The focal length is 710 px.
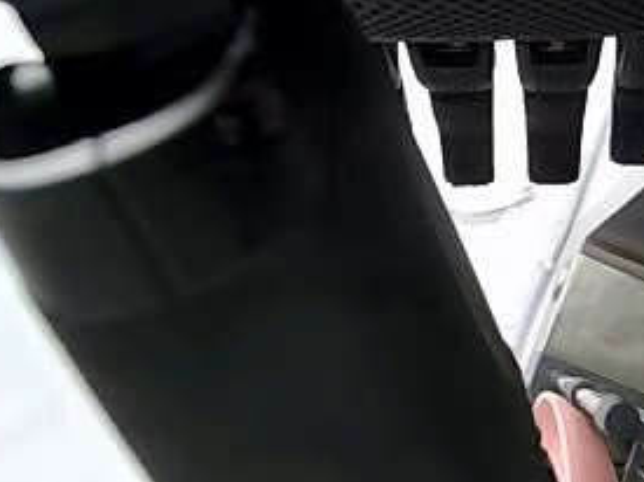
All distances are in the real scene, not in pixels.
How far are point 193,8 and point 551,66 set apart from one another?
0.092 metres

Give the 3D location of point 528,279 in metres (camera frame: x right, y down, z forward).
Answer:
(0.159, 0.031, 0.538)

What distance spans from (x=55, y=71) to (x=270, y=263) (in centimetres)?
2.1

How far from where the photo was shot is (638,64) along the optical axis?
11.7cm

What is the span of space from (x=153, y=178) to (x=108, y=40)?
0.037 ft

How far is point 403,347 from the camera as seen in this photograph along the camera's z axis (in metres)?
0.063

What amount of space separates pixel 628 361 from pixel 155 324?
373mm

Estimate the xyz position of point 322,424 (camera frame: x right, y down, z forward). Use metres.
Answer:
(0.000, 0.016, 0.064)

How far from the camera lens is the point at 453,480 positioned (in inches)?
2.69

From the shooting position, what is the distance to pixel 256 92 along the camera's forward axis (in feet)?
0.181

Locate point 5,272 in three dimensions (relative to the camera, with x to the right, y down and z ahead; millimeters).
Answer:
(-234, 24, 621)

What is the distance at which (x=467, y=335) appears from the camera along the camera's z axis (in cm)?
6.8

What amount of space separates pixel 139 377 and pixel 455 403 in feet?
0.090

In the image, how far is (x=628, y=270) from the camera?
0.377 m

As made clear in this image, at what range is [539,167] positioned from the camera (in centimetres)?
15.7

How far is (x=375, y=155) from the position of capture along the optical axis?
0.061 metres

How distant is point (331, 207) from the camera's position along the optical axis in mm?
59
